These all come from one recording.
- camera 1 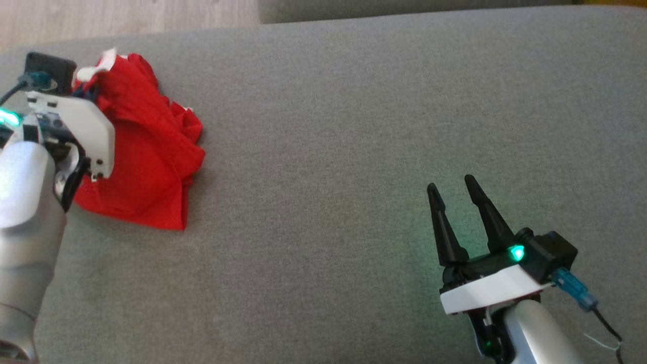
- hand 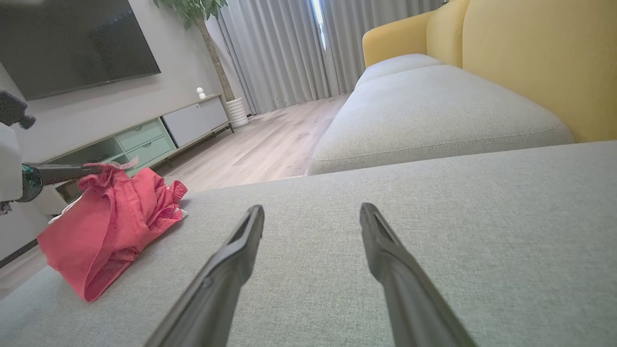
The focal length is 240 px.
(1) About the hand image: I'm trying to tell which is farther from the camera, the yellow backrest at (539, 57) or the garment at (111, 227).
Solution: The yellow backrest.
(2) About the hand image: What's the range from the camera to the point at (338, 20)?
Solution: 300.9 centimeters.
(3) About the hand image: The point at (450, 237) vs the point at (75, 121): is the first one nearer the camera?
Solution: Yes.
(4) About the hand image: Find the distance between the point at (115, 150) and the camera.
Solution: 183.0 centimeters.
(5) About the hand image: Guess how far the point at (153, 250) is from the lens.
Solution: 32.4 centimeters.
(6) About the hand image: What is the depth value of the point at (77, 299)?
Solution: 28.0 centimeters.
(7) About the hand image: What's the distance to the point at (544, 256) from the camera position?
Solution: 16.6 centimeters.
